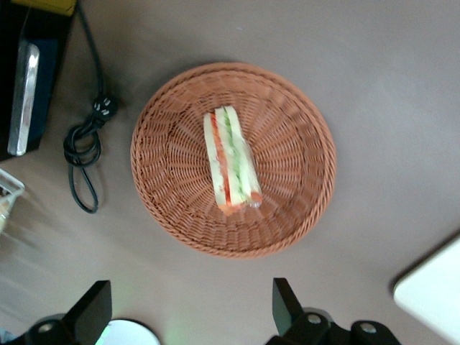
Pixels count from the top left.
Q: Edge to edge, how wide is the sandwich @ column 231, row 169? [centimeters] Digits only.
A: 5.7
Q: check: width of the round reddish-brown wicker basket @ column 287, row 144 < 20 centimeters? Answer yes or no.
A: no
